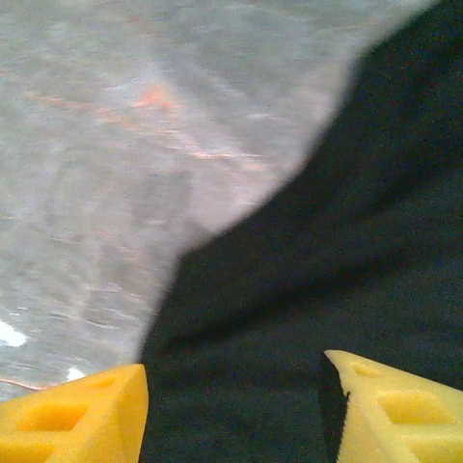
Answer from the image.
> In the left-right direction, how far is the black cloth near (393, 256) from the fingers?
A: 84mm to the left
B: 84mm to the right
B
> how far do I still have to push forward to be even with the black cloth
A: 103mm
B: 199mm
A
